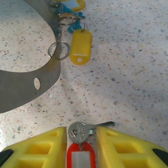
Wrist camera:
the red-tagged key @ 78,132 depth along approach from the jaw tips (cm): 2.0
